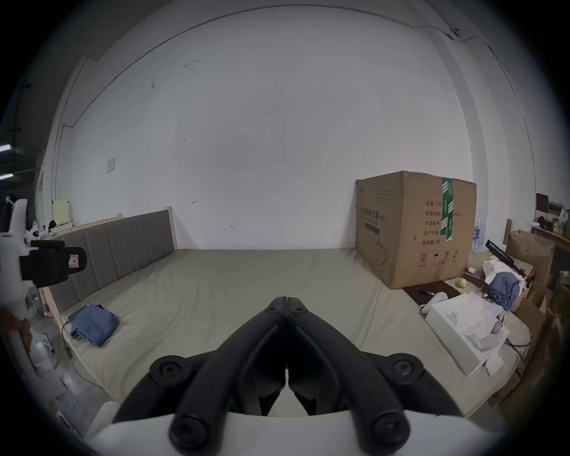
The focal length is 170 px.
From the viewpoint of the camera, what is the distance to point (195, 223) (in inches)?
50.16

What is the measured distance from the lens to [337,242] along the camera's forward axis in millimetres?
1204

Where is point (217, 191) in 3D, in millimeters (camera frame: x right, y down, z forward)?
(-512, -278, 1209)

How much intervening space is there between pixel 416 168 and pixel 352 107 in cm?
67.8

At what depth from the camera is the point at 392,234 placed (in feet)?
2.083

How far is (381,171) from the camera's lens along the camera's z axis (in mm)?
1067

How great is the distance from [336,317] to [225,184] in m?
1.121

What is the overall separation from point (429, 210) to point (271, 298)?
73.7 cm

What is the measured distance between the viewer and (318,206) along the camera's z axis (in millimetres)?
1168

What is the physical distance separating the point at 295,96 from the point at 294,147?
0.423m

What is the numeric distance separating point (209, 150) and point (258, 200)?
568 mm

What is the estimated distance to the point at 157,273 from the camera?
2.609 ft

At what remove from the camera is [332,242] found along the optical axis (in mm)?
1207

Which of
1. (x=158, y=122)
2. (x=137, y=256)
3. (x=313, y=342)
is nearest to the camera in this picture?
(x=313, y=342)

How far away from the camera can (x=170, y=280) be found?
0.732m

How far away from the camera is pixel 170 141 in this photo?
1150mm

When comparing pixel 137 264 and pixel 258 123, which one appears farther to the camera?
pixel 258 123

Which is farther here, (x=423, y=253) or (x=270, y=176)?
(x=270, y=176)

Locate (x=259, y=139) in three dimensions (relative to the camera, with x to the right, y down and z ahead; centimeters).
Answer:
(-18.2, -64.4, 110.6)

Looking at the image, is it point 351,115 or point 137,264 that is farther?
point 351,115

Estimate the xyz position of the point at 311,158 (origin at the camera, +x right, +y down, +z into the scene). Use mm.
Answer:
(184, -487, 1106)

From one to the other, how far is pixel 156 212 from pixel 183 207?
0.792ft

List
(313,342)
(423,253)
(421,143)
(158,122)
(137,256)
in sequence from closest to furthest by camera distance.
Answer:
(313,342) → (423,253) → (137,256) → (421,143) → (158,122)
